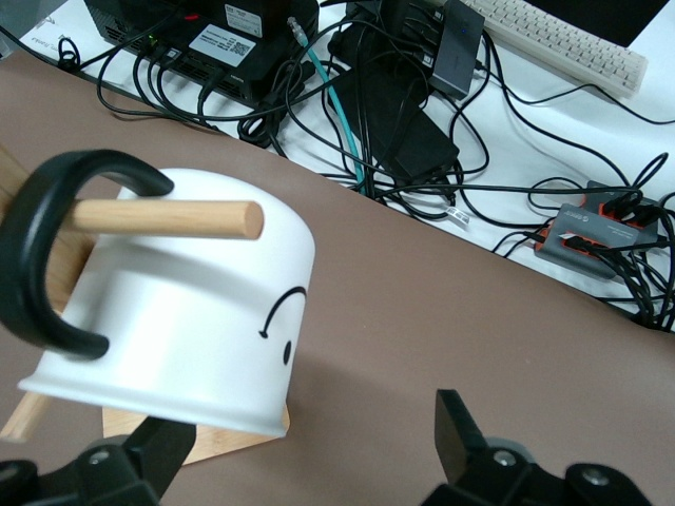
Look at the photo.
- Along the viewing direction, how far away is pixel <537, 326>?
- Pixel <537, 326> sits 45.5 cm from the camera.
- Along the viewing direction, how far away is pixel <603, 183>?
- Pixel <603, 183> sits 56.2 cm from the camera.
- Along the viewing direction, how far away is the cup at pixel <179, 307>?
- The cup at pixel <179, 307> sits 12.7 cm from the camera.
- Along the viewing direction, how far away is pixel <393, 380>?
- Pixel <393, 380> sits 41.4 cm from the camera.
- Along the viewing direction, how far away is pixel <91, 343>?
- Pixel <91, 343> sits 11.4 cm from the camera.
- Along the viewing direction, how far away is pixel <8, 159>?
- Pixel <8, 159> sits 11.5 cm from the camera.
